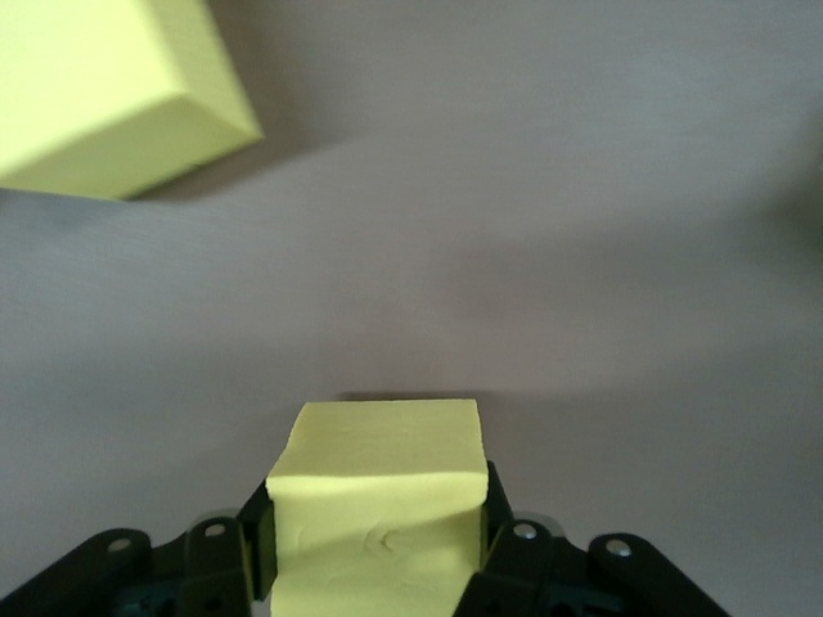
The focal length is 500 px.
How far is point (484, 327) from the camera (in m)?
0.192
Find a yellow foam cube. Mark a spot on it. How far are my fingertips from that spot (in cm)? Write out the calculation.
Where the fingertips would meet: pixel (384, 502), depth: about 16.4 cm
Yellow foam cube: pixel (376, 485), depth: about 12.2 cm
Forward = object depth - fingertip depth = 12.2 - 16.4 = -4.2 cm
Right of the fingertips: about 0.1 cm
Down from the fingertips: about -2.0 cm
Total distance = sqrt(forward^2 + right^2 + down^2) = sqrt((-4.2)^2 + 0.1^2 + (-2.0)^2) = 4.7 cm
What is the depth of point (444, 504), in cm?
12.3
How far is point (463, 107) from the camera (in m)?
0.179
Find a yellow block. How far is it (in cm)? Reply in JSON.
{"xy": [121, 93], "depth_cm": 12.4}
